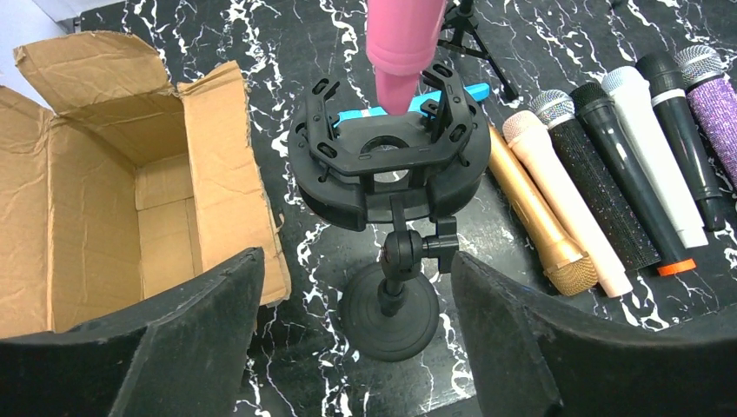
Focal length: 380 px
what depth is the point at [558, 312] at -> 8.5 centimeters
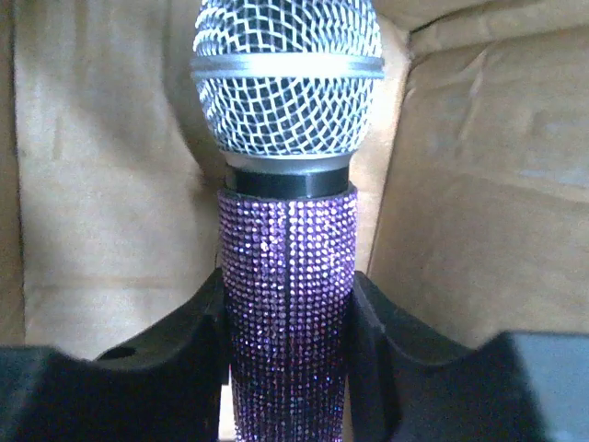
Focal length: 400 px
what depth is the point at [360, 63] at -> 9.0 centimeters
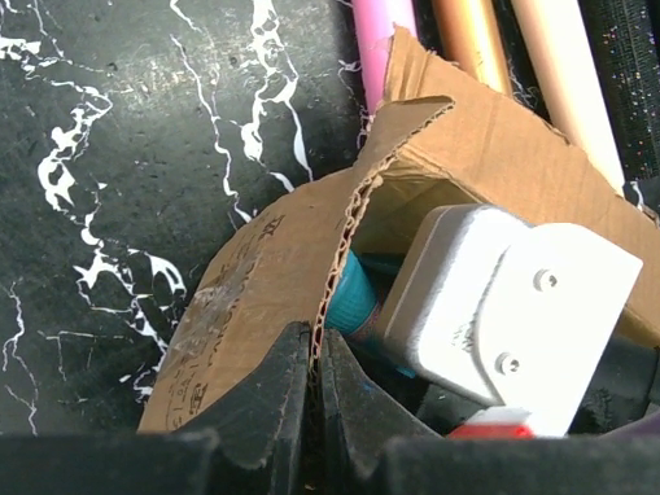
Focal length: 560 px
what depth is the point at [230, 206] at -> 32.2 centimeters
